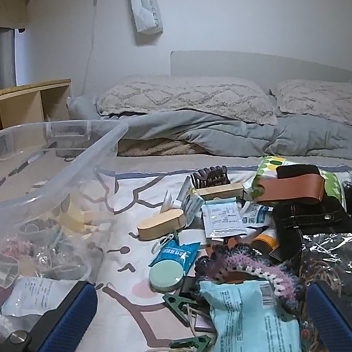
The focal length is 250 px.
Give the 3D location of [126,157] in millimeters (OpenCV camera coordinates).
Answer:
(-179, -70, 907)

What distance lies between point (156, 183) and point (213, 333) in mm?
391

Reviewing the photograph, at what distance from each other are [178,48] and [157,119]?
1.895ft

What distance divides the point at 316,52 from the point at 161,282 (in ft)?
4.753

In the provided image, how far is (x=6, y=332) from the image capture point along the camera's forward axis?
0.671 feet

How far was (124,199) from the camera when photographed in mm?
557

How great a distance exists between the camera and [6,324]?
207 mm

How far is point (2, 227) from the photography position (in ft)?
0.442

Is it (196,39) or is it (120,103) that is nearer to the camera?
(120,103)

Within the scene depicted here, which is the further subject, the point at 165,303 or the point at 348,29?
the point at 348,29

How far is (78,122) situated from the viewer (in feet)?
1.540

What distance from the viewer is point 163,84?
964 mm

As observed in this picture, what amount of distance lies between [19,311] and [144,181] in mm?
417

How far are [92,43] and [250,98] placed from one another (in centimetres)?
88.4

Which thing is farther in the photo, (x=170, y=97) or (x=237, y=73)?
(x=237, y=73)

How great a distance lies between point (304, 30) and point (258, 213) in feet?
4.179

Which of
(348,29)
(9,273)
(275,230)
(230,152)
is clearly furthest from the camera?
(348,29)

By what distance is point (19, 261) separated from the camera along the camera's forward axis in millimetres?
262

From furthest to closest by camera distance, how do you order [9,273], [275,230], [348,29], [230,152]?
1. [348,29]
2. [230,152]
3. [275,230]
4. [9,273]

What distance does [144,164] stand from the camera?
81.4cm

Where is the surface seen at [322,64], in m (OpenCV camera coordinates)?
(0.807, -0.677, 1.163)

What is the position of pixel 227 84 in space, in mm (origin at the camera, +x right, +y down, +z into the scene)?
(194, -368, 935)

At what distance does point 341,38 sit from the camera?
3.579 ft
